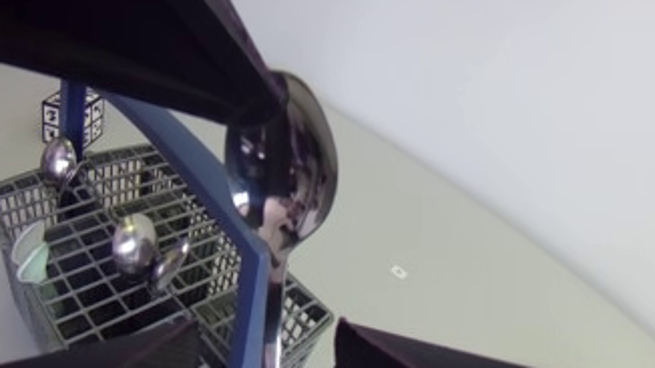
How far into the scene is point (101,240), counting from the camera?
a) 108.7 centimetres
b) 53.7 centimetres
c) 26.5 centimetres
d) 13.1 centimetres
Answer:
c
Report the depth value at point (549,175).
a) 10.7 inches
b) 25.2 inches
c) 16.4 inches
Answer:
b
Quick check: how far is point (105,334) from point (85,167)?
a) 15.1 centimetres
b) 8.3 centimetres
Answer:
a
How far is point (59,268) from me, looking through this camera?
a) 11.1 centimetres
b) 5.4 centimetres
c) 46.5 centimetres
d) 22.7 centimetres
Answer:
d
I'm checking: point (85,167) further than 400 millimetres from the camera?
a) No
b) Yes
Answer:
a
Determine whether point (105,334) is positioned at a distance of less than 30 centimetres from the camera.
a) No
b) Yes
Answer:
b
